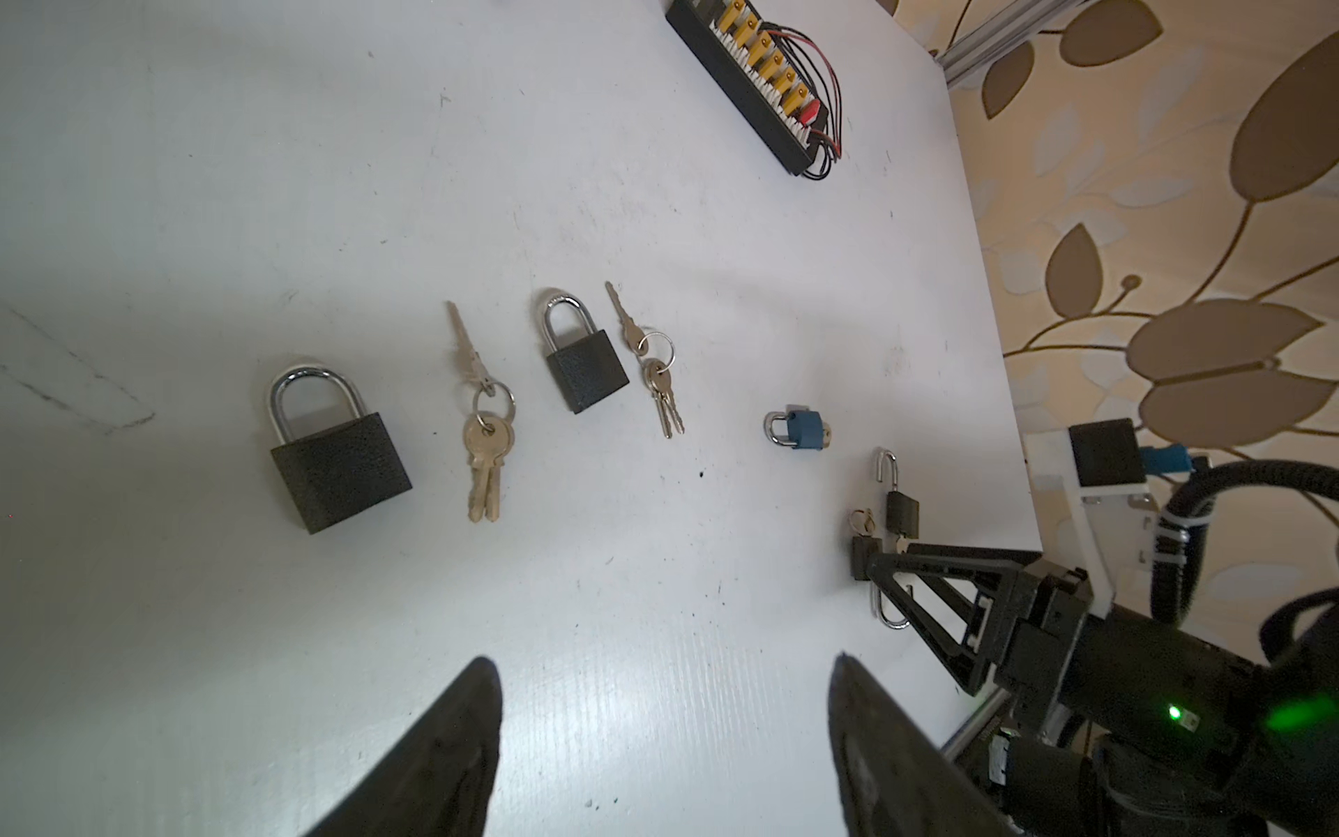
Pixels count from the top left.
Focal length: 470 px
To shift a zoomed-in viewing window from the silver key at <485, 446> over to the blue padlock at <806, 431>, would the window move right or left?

right

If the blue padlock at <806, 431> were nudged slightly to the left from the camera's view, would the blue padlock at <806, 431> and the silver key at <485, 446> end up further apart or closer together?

closer together

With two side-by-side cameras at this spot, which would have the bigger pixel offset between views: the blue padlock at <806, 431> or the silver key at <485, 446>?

the silver key

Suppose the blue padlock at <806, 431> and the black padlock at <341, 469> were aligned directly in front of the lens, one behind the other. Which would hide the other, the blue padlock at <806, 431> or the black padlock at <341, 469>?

the black padlock

